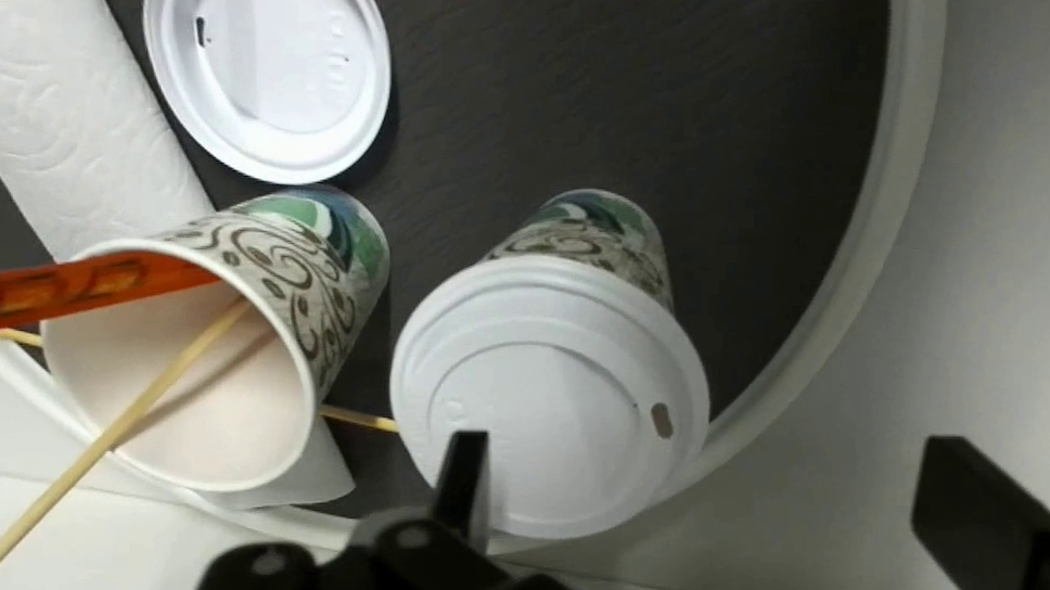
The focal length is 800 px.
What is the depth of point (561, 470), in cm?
22.1
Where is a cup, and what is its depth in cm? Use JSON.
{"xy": [234, 441], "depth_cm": 28.2}
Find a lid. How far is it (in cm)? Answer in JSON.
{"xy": [268, 51], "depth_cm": 29.8}
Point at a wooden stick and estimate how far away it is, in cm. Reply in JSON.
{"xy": [114, 433], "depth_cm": 25.9}
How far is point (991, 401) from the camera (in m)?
0.340
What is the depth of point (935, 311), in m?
0.324
